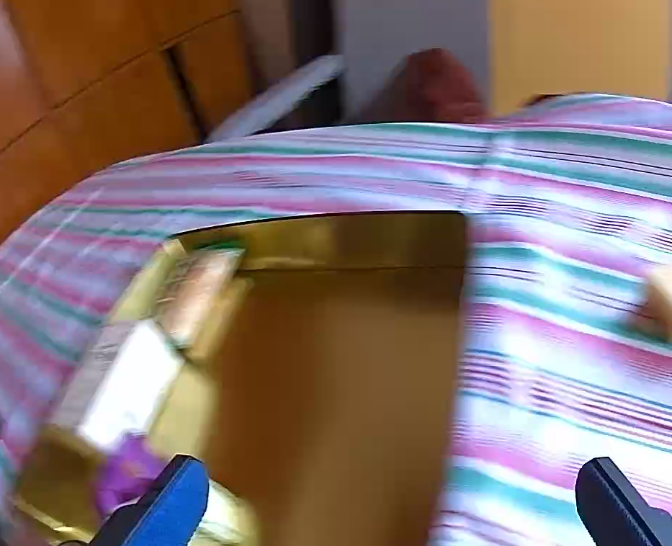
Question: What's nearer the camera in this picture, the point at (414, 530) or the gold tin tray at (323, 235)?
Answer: The point at (414, 530).

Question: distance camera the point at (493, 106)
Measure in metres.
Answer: About 0.879 metres.

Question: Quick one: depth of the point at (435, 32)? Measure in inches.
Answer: About 33.8 inches.

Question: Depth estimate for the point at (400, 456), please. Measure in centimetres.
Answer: About 23.0 centimetres.

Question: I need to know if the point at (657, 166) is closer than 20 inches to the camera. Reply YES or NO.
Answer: YES.

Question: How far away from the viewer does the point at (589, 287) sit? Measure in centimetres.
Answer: About 28.2 centimetres.

